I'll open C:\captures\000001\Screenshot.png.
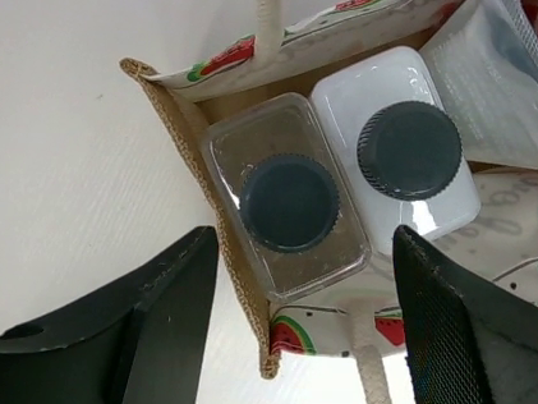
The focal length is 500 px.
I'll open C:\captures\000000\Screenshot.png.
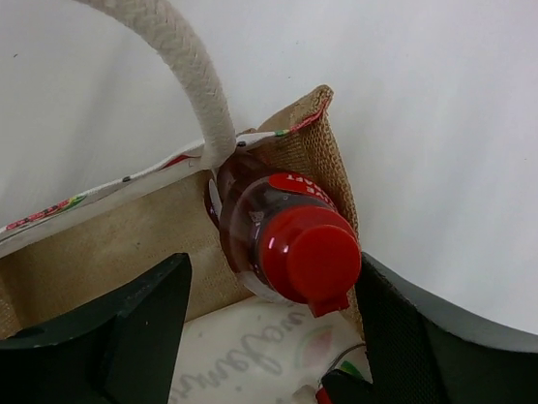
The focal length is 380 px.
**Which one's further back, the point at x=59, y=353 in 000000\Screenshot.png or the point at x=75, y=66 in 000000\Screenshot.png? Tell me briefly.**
The point at x=75, y=66 in 000000\Screenshot.png, I'd say.

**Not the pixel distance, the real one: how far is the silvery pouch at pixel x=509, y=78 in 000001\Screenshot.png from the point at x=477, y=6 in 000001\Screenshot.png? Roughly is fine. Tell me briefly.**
~1 inch

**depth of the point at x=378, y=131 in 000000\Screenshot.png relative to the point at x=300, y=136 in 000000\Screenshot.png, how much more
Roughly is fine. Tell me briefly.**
Close to 6 inches.

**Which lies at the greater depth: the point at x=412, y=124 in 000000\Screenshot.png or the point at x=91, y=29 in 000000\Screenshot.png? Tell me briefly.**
Farther: the point at x=412, y=124 in 000000\Screenshot.png

